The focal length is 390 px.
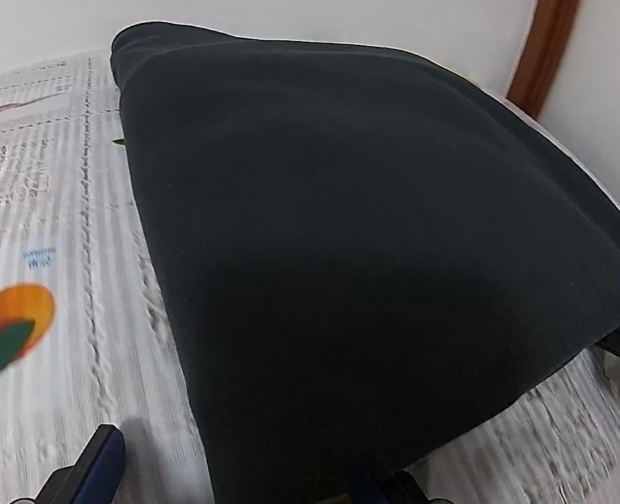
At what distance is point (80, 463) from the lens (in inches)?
2.93

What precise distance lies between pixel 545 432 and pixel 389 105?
0.167 metres

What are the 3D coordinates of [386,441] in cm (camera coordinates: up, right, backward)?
(-4.5, 2.1, -8.7)

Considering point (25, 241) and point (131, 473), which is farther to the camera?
point (25, 241)

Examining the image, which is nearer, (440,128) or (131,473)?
(131,473)

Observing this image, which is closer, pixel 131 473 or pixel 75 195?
pixel 131 473

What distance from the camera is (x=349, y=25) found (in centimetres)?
47.2

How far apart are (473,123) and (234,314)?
16.6 cm

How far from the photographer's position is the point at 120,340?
129 millimetres

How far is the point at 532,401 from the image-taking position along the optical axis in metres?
0.154

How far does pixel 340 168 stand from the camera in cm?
13.4

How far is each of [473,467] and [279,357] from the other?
97mm

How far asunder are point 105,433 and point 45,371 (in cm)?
4.3

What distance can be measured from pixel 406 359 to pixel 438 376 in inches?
0.42

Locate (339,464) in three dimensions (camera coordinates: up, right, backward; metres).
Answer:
(-0.049, 0.009, -0.082)

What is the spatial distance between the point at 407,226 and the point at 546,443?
0.401 ft

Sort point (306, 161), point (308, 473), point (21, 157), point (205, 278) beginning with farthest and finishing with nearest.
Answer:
point (21, 157) → point (306, 161) → point (205, 278) → point (308, 473)

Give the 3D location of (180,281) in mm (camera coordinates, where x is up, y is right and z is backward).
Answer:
(-8, -37, -106)

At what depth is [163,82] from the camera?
0.171 metres

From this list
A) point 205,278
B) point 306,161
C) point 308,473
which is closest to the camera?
point 308,473

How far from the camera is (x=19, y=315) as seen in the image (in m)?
0.124

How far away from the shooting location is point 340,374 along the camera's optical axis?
0.298 feet

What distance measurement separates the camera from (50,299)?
13.3cm
